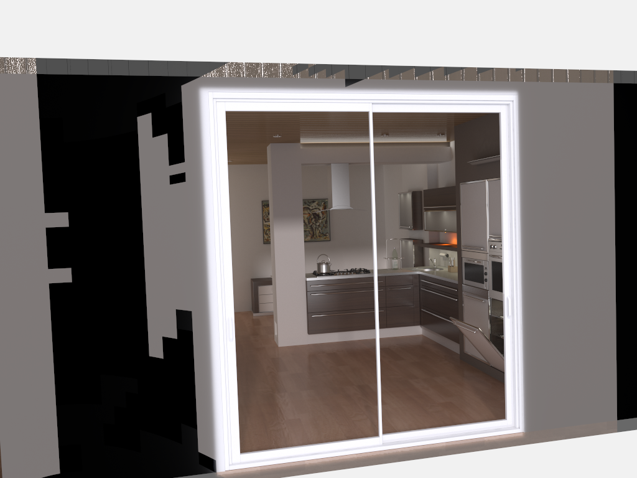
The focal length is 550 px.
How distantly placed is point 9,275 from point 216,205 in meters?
1.36

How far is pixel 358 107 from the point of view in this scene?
3.95 m

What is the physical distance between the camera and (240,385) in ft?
18.8

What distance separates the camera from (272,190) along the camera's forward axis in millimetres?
7275

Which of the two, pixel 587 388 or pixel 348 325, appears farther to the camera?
pixel 348 325

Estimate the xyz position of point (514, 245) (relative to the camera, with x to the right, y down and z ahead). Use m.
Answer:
(1.50, 0.05, 4.24)

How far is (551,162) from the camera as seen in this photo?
4.26 metres

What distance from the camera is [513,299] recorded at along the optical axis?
427cm

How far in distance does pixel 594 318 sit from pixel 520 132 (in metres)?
1.59

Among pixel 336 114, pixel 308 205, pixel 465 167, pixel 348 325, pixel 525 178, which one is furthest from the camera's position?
pixel 308 205

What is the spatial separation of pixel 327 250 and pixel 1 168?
7377mm

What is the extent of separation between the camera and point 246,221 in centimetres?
1014

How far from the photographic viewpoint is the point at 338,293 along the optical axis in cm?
740

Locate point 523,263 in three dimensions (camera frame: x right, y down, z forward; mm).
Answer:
(1575, 189, 4240)

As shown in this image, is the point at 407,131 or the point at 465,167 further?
the point at 407,131

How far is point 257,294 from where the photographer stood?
9.70 meters

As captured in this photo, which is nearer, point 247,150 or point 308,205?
point 247,150

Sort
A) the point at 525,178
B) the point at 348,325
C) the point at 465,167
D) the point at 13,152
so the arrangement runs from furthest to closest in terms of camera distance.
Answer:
the point at 348,325
the point at 465,167
the point at 525,178
the point at 13,152

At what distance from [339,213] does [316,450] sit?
6838 mm

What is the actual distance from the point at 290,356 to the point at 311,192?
13.9 ft

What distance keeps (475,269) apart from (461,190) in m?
0.92

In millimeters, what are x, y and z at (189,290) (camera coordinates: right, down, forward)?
(-872, 351, 3725)

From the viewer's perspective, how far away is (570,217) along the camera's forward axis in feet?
14.1
